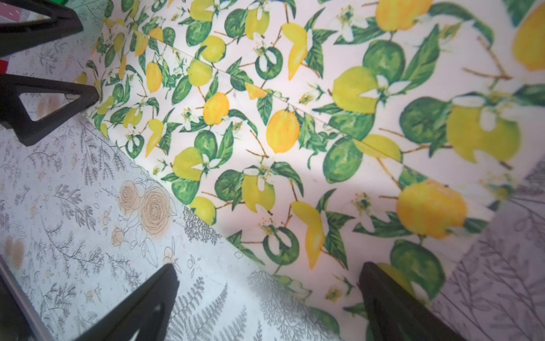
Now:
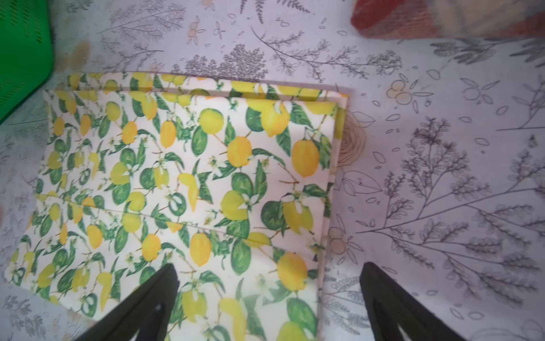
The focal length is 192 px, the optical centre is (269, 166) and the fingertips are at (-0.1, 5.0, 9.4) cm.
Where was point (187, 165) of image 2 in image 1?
[301, 13]
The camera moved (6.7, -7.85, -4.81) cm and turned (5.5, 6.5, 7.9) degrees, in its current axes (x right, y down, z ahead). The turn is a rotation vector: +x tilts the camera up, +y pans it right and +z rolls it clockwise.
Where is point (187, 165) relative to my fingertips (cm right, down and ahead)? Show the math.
Same point in image 1: (301, 13)
Lens distortion: small
Without the rotation = (301, 13) rotated by (-5.5, -6.5, -7.9) degrees = (259, 41)
Disparity in y = 41 - 165 = -124 px
Pixels from centre = 41 - 166 = -125 px
Depth = (focal length × move down - pixels from centre × move ahead) / disparity = (192 × (-7.85) - (-125) × (-4.81)) / (-124) = (-1507.2 - 601.25) / (-124) = -2108.45 / (-124) = 17.0 cm
Right of the camera = (x - centre x) × depth / focal length = (187 - 269) × 17.0 / 192 = -7.3 cm
Down from the camera = (y - centre y) × depth / focal length = (165 - 166) × 17.0 / 192 = -0.1 cm
From the fingertips = (right, down, depth) - fingertips = (-7.3, -0.1, 17.0) - (-0.1, 5.0, 9.4) = (-7.2, -5.1, 7.6) cm
If I closed now, would that point be between the fingertips? no
